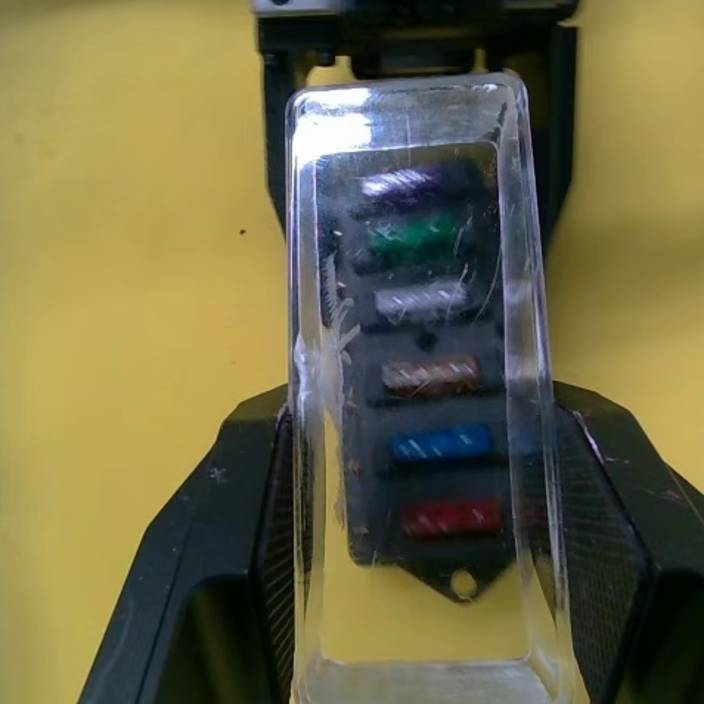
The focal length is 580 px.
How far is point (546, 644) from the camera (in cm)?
8.2
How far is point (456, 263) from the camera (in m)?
0.10
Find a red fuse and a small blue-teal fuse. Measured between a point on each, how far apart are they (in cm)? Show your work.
Red fuse: at (425, 520), depth ~ 9.1 cm
Small blue-teal fuse: at (458, 442), depth ~ 9.0 cm
Difference in the image plane ~ 1.3 cm
Depth difference = 9.1 - 9.0 = 0.1 cm
Distance = sqrt(difference in the image plane**2 + depth difference**2) = sqrt(1.3**2 + 0.1**2) = 1.3 cm
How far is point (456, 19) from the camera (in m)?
0.13
